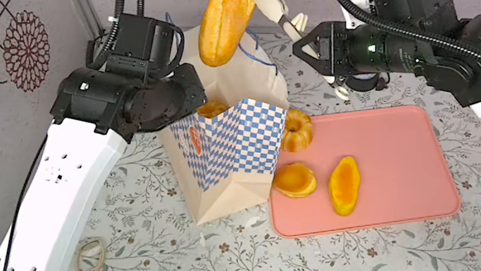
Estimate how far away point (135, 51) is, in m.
0.528
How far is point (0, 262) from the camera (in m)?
0.400
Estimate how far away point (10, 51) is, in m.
0.916
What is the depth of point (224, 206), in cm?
87.4
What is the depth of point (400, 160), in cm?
97.3
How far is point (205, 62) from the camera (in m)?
0.734
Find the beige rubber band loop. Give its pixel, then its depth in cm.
(80, 247), 85.7 cm
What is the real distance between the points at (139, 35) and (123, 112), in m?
0.101
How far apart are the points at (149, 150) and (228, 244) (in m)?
0.285
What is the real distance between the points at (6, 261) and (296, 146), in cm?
63.9
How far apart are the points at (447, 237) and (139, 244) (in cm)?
58.9
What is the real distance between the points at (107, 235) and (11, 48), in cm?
41.4
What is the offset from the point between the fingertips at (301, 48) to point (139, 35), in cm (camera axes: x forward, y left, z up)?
-11.2, 18.7, 0.9
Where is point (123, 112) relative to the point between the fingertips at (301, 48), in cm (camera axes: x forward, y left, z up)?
-16.9, 18.6, -7.5
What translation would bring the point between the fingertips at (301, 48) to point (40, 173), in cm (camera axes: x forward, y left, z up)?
-20.5, 25.0, -13.0
